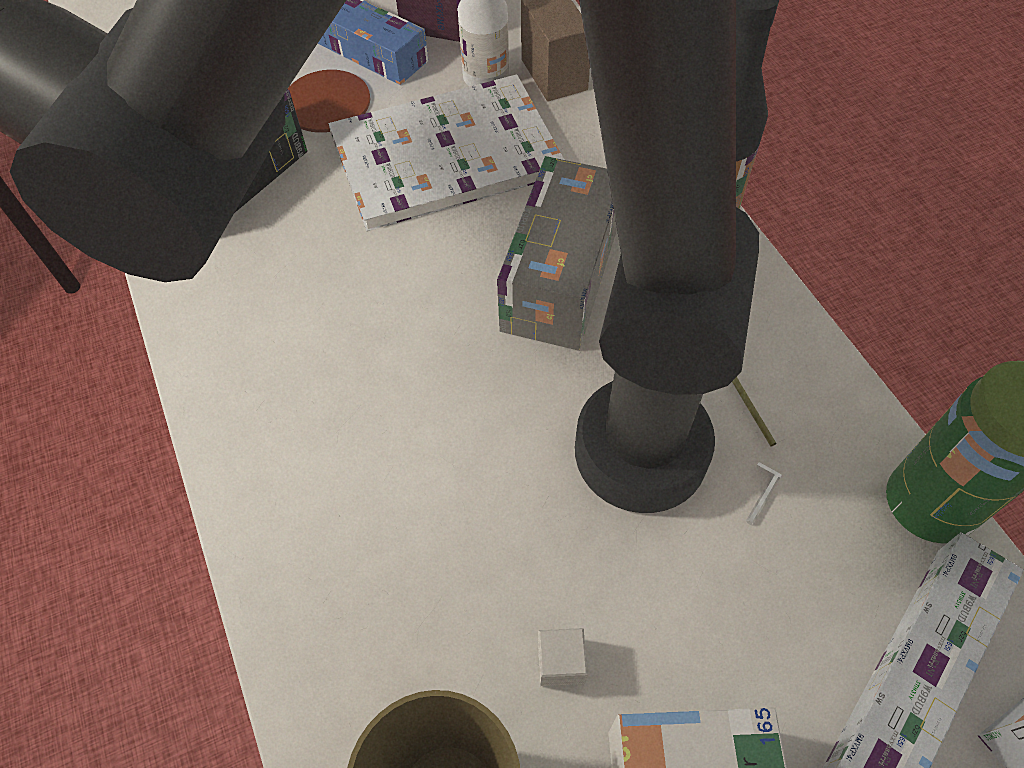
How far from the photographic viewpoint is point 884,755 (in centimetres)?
48.7

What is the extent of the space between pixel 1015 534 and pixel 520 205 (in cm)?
97.1

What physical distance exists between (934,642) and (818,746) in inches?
3.79

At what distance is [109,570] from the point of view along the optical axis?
1.248m

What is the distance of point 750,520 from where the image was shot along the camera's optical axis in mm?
597

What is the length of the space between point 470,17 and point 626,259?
17.97 inches

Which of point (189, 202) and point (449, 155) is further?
point (449, 155)

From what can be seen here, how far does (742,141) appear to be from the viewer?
1.997ft

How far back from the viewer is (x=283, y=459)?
633mm

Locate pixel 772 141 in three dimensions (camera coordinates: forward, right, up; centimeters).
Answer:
(168.3, 52.0, 48.4)

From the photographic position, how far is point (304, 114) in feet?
2.689

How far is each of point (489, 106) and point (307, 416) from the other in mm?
356

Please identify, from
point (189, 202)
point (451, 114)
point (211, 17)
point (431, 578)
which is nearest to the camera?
point (211, 17)

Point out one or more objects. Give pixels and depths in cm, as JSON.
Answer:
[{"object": "block", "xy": [562, 657], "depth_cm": 52.7}, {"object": "coaster", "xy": [328, 98], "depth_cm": 83.1}]

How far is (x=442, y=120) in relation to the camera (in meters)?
0.796

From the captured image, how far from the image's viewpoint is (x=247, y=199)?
2.508ft

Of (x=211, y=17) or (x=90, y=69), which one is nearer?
(x=211, y=17)

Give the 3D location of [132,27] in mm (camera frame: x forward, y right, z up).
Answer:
(295, -133, 125)
